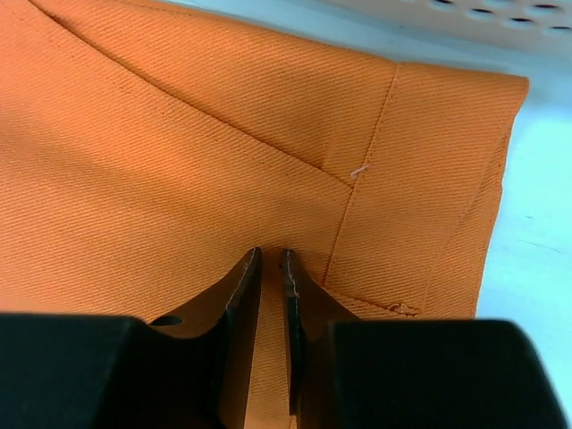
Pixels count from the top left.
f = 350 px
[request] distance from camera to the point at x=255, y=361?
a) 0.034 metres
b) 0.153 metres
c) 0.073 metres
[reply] b) 0.153 metres
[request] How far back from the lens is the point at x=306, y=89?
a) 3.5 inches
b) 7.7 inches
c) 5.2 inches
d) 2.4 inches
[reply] c) 5.2 inches
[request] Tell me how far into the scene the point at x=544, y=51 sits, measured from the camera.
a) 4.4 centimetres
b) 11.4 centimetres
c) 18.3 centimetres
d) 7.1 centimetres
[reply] b) 11.4 centimetres
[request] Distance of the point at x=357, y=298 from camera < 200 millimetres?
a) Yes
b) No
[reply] a) Yes
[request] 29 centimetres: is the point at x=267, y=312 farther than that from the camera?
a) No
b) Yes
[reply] a) No
